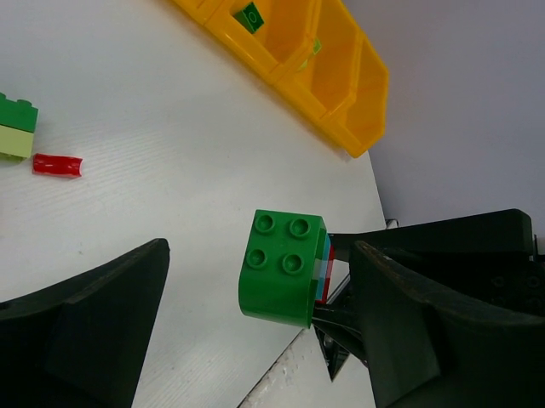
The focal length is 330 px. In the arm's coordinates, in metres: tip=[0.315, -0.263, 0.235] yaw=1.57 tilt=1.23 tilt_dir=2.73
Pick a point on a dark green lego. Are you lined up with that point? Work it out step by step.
Dark green lego: at (18, 115)
Where the gripper would land if it went straight down: (256, 246)
Error right in the image ≈ -0.062 m
Error up in the image ≈ 0.096 m
Image right, in the arm's axes = (cos(yaw), sin(yaw)) = (cos(1.57), sin(1.57)) = (0.001, 1.000)
Image up, in the arm's axes = (-sin(yaw), cos(yaw)) = (-1.000, 0.001)
Move = error right × image right + error up × image up = -0.062 × (0.001, 1.000) + 0.096 × (-1.000, 0.001) = (-0.096, -0.062) m
New position = tip + move = (0.315, -0.263) + (-0.096, -0.062) = (0.219, -0.325) m
Distance to move = √((-0.096)² + (-0.062)²) = 0.114 m
Lined up (within 0.02 m)? 0.114 ≥ 0.02, so no
